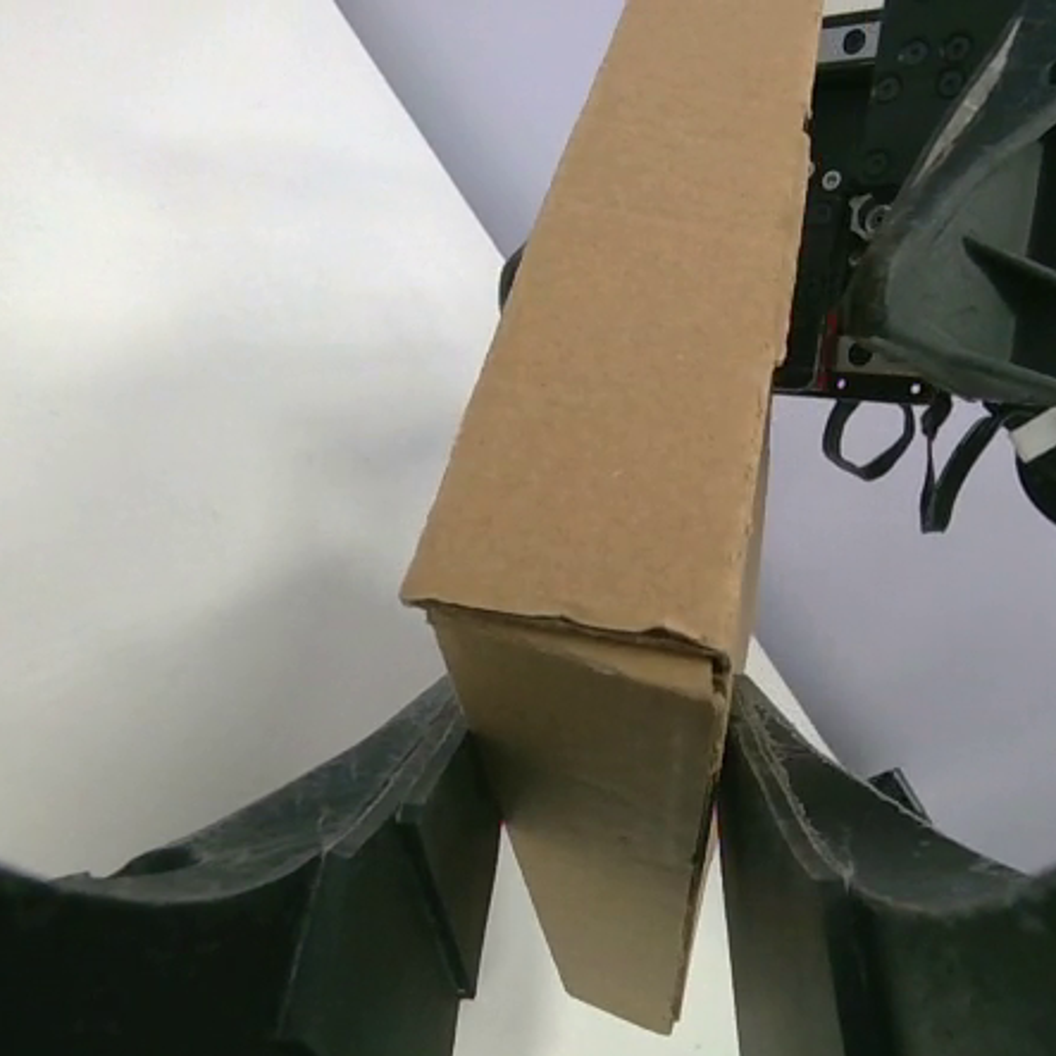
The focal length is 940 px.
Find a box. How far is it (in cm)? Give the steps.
Location: (582, 578)
Endpoints: (451, 462), (758, 519)
Size in pixels = √((758 − 451)² + (519 − 462)²) = 312 px
True size ≈ 3.1 cm
Depth = focal length × true size ÷ size in pixels = 940 × 3.1 ÷ 312 = 9.3 cm
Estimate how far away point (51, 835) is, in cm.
21.7
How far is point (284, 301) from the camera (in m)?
0.398
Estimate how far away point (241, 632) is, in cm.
29.1
